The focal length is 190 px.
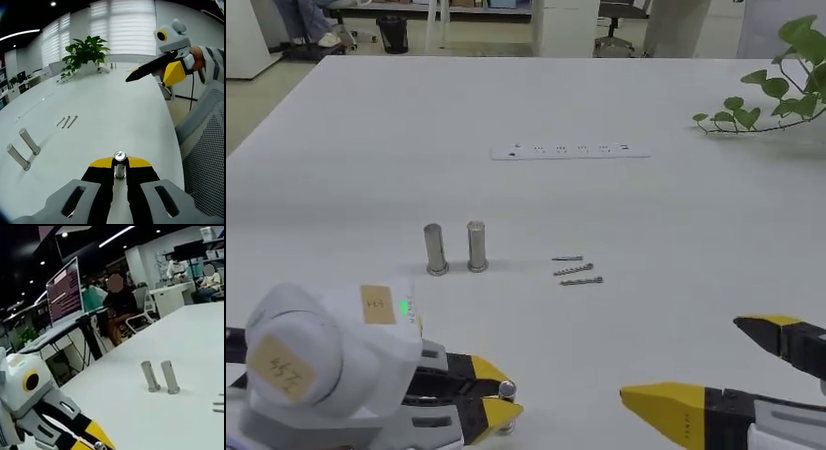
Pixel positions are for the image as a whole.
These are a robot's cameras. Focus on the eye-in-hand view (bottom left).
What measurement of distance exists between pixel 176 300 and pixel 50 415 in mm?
3508

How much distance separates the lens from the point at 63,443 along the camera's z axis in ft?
0.663

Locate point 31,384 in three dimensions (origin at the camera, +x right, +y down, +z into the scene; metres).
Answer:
(-0.101, 0.050, 0.217)

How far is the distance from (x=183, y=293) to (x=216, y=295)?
76.7 cm

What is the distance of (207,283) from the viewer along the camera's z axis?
3.689 meters

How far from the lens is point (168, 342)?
2.049 feet

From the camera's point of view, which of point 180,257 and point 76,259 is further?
point 180,257

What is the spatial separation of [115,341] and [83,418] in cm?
230.0

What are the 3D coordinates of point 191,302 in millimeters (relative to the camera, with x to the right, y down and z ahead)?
(1574, -788, 3662)

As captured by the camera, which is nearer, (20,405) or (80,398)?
(20,405)

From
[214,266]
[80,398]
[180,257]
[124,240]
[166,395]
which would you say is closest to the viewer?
[166,395]

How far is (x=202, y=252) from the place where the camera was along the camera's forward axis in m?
3.305

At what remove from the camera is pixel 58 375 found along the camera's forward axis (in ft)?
8.651

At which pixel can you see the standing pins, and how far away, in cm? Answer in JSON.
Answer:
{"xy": [170, 377], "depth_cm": 33.6}

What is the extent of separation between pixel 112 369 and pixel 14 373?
41.1cm

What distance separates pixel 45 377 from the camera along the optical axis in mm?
240

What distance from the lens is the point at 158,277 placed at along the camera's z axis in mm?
5951

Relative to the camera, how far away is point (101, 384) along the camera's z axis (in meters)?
0.516
